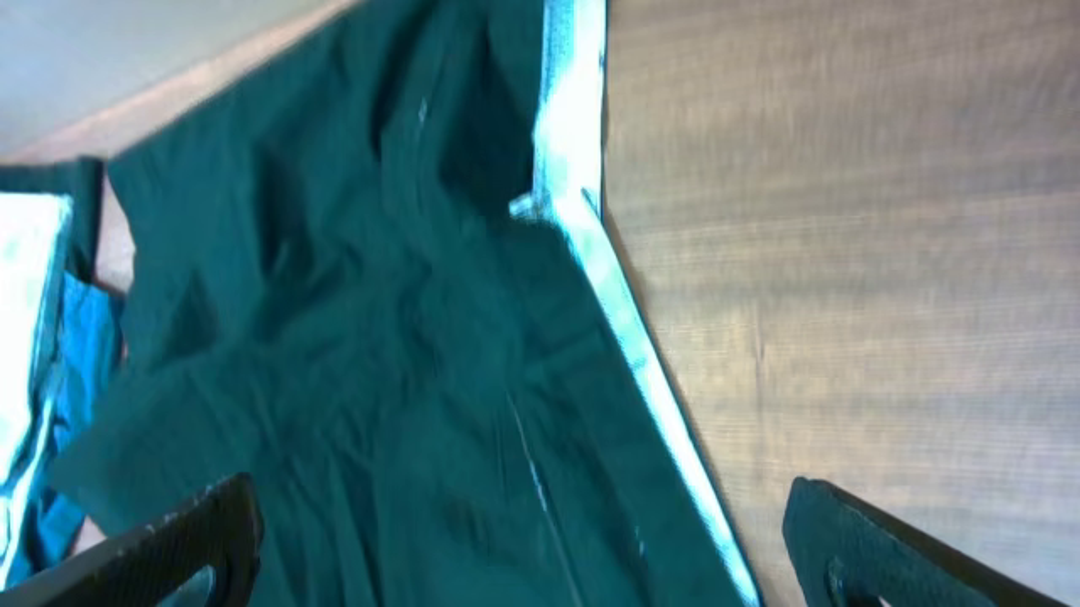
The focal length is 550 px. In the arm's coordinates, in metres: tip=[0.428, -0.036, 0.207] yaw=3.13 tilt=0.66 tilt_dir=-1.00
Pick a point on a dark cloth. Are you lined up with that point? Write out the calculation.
Dark cloth: pixel (377, 363)
Spot straight below the gripper: (697, 409)
Error right in the picture ≈ -0.214 m
Error up in the picture ≈ 0.024 m
Picture right, in the arm's axes = (cos(yaw), sin(yaw)) = (cos(3.13), sin(3.13)) = (-1.000, 0.012)
Picture up, in the arm's axes = (-sin(yaw), cos(yaw)) = (-0.012, -1.000)
Move = error right · picture right + error up · picture up = -0.214 · (-1.000, 0.012) + 0.024 · (-0.012, -1.000) = (0.214, -0.027) m
Goal = tip + move = (0.428, -0.036) + (0.214, -0.027) = (0.642, -0.063) m
Length of the move = √(0.214² + (-0.027)²) = 0.216 m
Lined up (within 0.02 m)? 0.216 ≥ 0.02, so no
